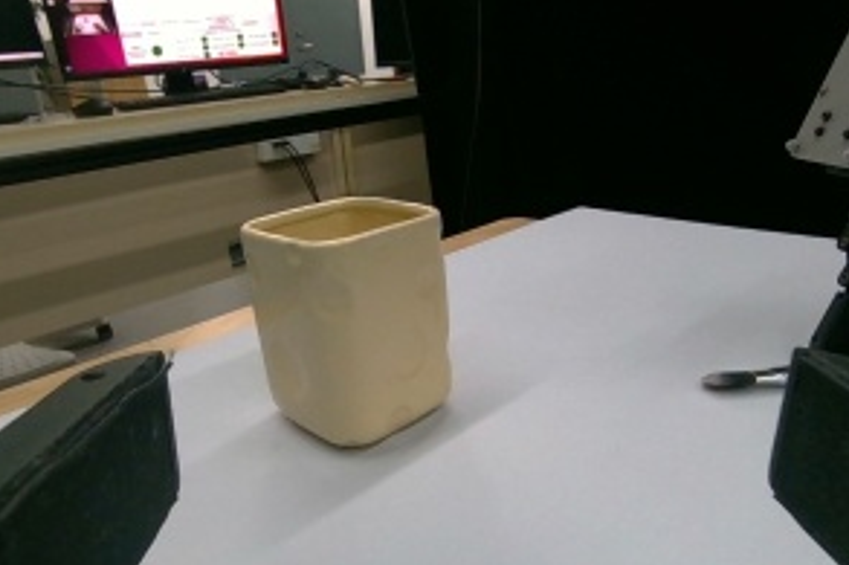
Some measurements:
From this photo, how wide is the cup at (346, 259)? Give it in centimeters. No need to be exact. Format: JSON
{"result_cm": 10}
